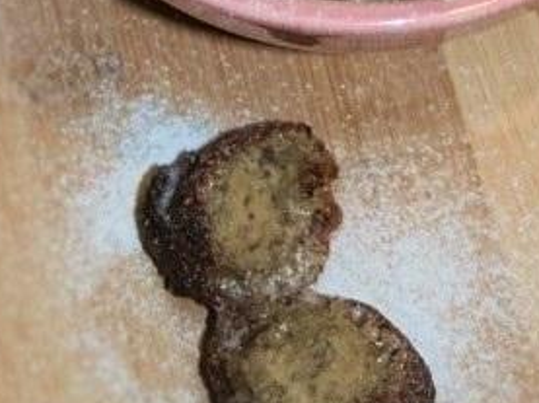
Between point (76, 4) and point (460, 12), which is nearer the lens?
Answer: point (460, 12)
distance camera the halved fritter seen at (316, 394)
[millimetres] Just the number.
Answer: 432
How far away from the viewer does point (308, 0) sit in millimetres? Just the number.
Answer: 406
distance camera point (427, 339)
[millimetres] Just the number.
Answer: 447
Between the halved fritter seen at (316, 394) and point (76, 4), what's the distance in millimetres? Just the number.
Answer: 104
